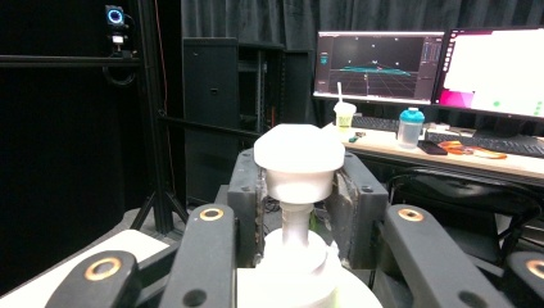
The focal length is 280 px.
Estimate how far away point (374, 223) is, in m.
0.078
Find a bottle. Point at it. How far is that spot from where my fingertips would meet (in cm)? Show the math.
Where the fingertips would meet: at (293, 170), depth: about 11.2 cm
Bottle: at (412, 118), depth: about 106.3 cm
Ahead = object depth - fingertip depth = 106.3 - 11.2 = 95.1 cm
Right of the fingertips: about 53.1 cm
Down from the fingertips: about -14.1 cm
Straight-line distance = sqrt(ahead^2 + right^2 + down^2) = sqrt(95.1^2 + 53.1^2 + (-14.1)^2) = 109.8 cm
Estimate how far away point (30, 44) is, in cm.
106.4
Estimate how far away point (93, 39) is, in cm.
125.1
